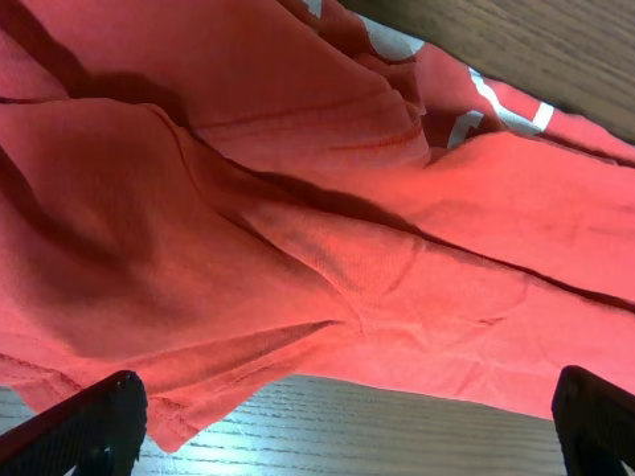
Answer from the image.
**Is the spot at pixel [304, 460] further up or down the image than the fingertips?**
down

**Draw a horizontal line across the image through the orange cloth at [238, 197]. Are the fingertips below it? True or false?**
true

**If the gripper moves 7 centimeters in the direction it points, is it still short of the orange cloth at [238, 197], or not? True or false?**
true

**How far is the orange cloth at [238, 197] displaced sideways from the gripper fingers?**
left by 1.6 inches

